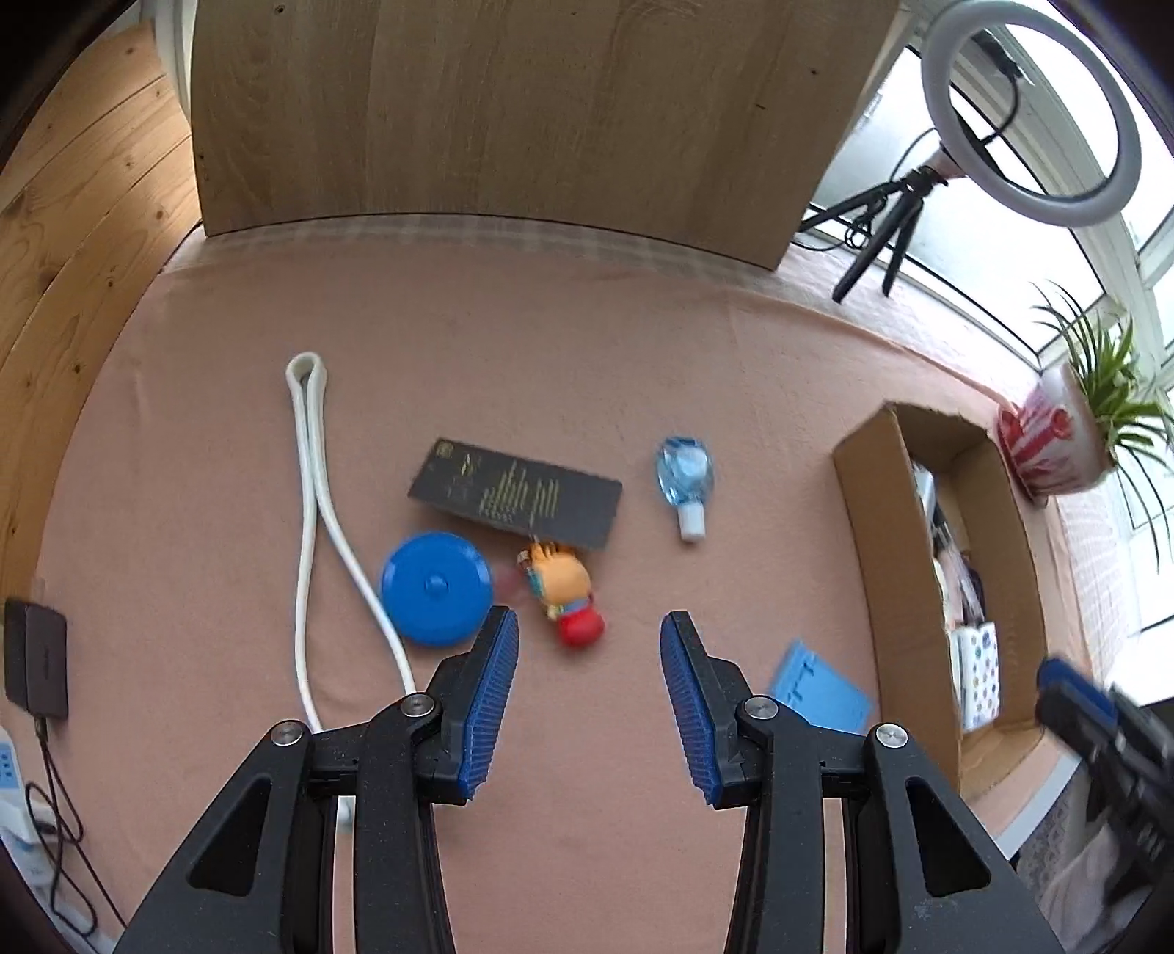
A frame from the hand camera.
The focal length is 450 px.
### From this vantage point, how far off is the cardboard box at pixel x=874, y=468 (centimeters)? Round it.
26

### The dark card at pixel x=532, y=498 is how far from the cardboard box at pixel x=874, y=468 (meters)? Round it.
0.23

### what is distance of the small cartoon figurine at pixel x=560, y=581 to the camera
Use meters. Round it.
0.20

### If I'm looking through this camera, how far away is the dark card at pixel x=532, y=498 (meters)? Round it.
0.23

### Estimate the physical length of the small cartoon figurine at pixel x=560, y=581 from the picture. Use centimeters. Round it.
6

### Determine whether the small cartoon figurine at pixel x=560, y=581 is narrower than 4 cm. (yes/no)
Yes.

